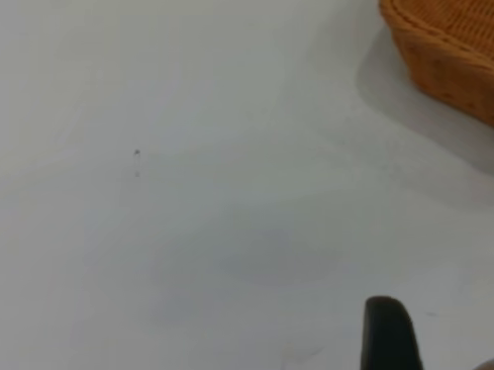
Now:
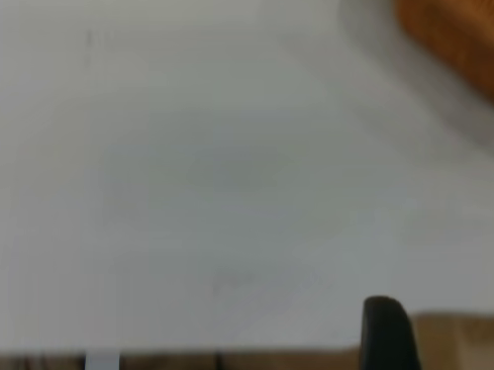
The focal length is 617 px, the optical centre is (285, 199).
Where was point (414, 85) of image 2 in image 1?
[439, 137]
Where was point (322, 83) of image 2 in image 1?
[351, 150]
